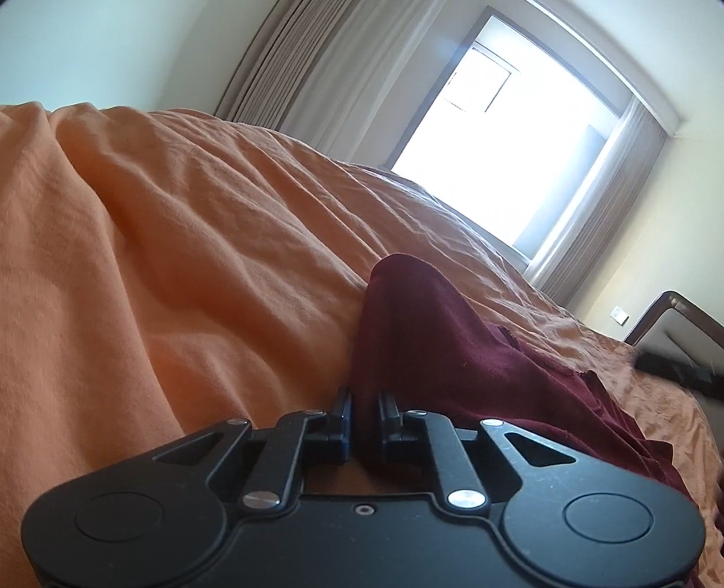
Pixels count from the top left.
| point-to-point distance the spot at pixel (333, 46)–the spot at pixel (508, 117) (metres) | 1.54 |
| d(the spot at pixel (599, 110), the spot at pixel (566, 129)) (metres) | 0.40 |
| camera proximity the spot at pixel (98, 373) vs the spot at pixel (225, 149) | spot at pixel (98, 373) |
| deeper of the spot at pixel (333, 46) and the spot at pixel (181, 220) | spot at pixel (333, 46) |
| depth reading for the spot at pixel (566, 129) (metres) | 2.55 |
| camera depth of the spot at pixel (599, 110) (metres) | 2.24 |
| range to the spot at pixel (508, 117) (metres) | 2.56 |
